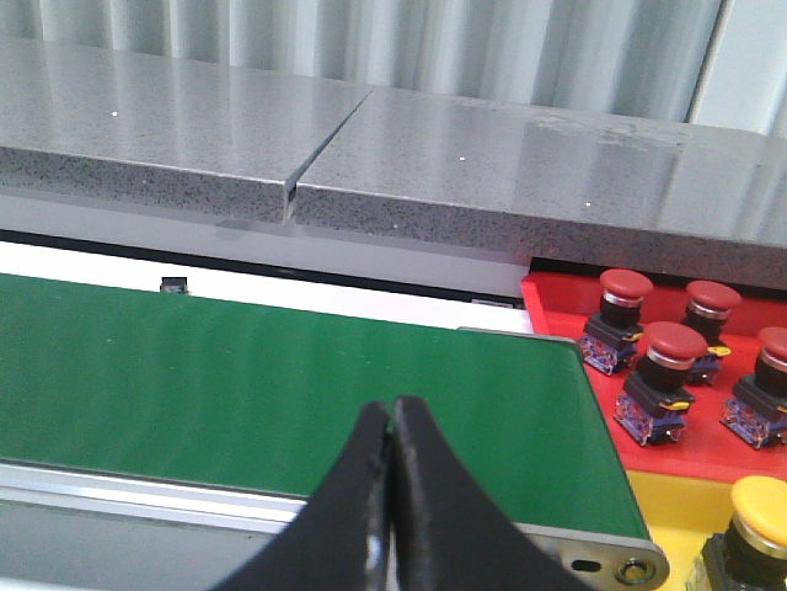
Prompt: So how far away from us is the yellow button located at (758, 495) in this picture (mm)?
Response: 264 mm

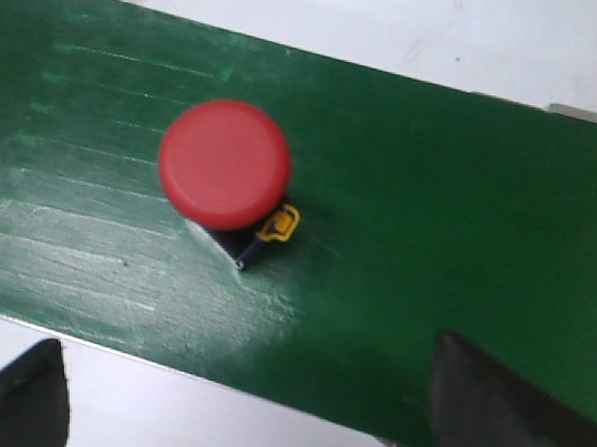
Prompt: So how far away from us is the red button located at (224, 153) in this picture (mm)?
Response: 158 mm

